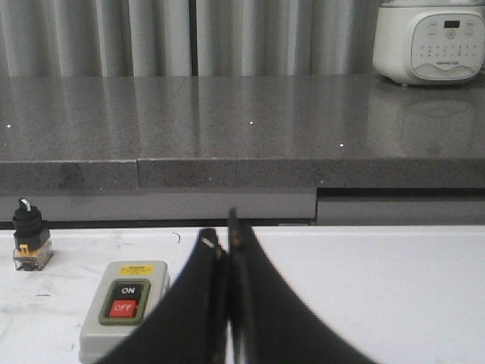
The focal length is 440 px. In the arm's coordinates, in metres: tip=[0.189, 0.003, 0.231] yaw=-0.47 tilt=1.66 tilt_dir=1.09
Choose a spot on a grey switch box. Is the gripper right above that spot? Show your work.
Grey switch box: at (125, 310)
Spot straight below the gripper: below the image
Gap right in the image ~ -0.086 m
Gap up in the image ~ 0.190 m
Image right, in the arm's axes = (cos(yaw), sin(yaw)) = (cos(-0.47), sin(-0.47)) = (0.892, -0.453)
Image up, in the arm's axes = (-sin(yaw), cos(yaw)) = (0.453, 0.892)
Move = gap right * image right + gap up * image up = -0.086 * (0.892, -0.453) + 0.190 * (0.453, 0.892) = (0.009, 0.208) m
New position = tip + move = (0.189, 0.003) + (0.009, 0.208) = (0.198, 0.211) m
Length of the move = sqrt(0.009**2 + 0.208**2) = 0.208 m
Lined up (within 0.02 m)? 0.208 >= 0.02, so no
